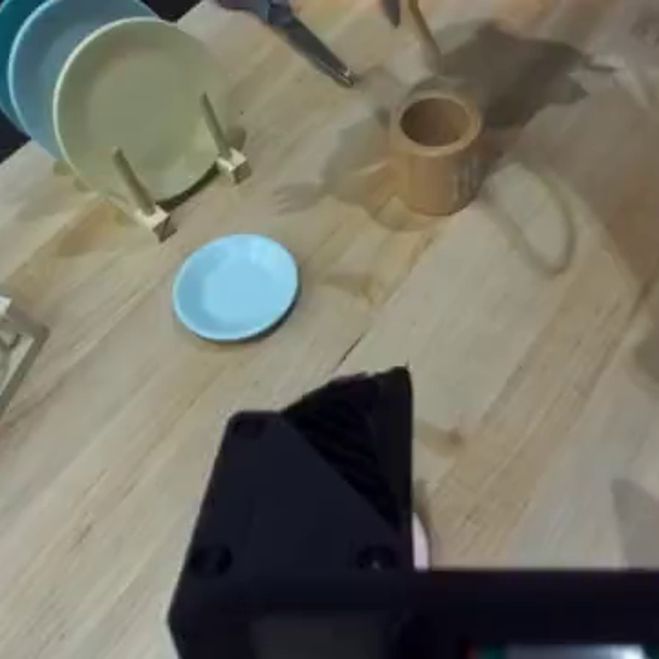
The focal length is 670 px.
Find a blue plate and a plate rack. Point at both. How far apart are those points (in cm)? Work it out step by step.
Blue plate: pixel (238, 288), depth ≈ 43.0 cm
Plate rack: pixel (151, 215), depth ≈ 44.5 cm
Difference across the image ≈ 8.0 cm
Depth difference = 44.5 - 43.0 = 1.5 cm
Straight-line distance = √(difference across the image² + depth difference²) = √(8.0² + 1.5²) = 8.1 cm
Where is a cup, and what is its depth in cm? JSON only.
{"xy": [436, 151], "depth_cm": 40.7}
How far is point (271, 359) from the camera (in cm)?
40.8
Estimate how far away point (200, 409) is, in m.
0.394
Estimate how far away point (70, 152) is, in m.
0.395
